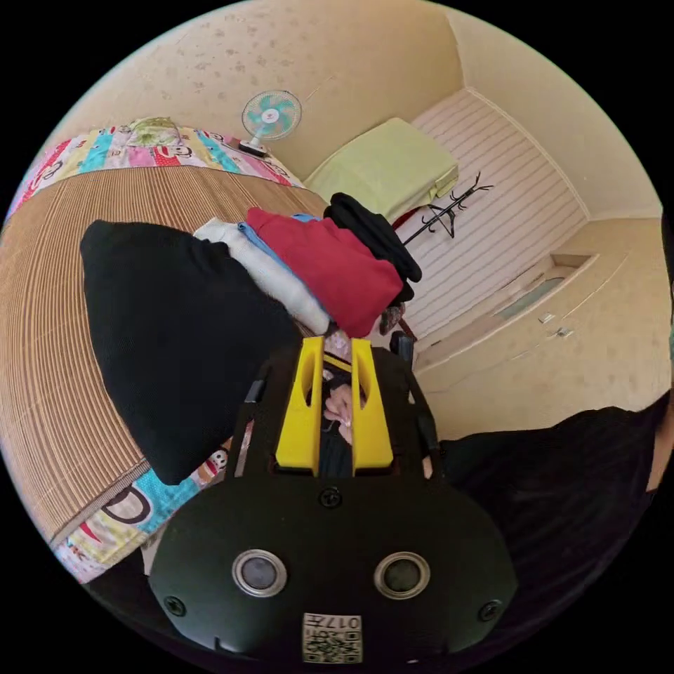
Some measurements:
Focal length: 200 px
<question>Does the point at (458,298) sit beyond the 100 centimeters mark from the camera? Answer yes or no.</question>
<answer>Yes</answer>
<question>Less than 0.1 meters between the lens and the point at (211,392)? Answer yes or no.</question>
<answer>No</answer>
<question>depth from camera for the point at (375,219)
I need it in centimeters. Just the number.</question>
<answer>49</answer>
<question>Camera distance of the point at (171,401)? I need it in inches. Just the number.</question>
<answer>7</answer>
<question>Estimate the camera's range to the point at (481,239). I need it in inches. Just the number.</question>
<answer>67</answer>
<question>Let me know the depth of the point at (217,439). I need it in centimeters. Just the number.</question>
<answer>20</answer>
